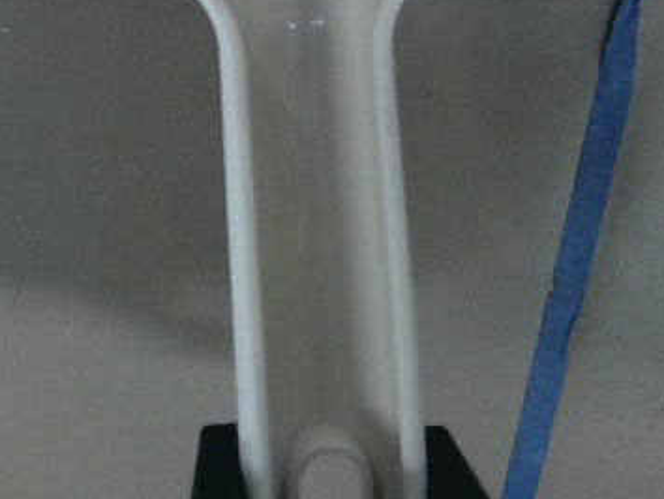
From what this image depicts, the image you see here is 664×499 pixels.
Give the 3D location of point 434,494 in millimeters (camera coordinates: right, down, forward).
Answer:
(15, 38, 140)

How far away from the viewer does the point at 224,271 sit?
0.24 m

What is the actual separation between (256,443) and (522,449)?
13.8 centimetres

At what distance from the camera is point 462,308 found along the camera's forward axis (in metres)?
0.25

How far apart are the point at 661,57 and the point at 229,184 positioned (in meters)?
0.14

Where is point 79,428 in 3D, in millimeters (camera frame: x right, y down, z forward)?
(-72, 51, 249)

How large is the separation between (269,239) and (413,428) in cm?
4.0

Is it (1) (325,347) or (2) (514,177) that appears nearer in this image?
(1) (325,347)

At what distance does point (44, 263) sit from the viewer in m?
0.24

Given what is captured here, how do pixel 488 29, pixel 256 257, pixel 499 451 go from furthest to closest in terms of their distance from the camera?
pixel 499 451 > pixel 488 29 > pixel 256 257

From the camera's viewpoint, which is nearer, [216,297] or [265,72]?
[265,72]

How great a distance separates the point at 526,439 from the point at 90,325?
0.13 meters

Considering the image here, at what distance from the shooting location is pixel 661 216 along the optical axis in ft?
0.81

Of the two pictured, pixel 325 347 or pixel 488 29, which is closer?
pixel 325 347

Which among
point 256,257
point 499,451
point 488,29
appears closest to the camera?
point 256,257

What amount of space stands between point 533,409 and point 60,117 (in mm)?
156

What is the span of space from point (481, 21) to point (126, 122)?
9.9 centimetres

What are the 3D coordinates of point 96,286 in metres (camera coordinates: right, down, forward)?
(-0.066, 0.010, 0.240)

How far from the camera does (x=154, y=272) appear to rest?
0.788 feet

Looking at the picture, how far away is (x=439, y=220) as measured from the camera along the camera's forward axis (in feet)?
0.80

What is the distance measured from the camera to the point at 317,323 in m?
0.16

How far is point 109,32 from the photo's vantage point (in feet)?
0.73

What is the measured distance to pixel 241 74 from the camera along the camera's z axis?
0.490 ft
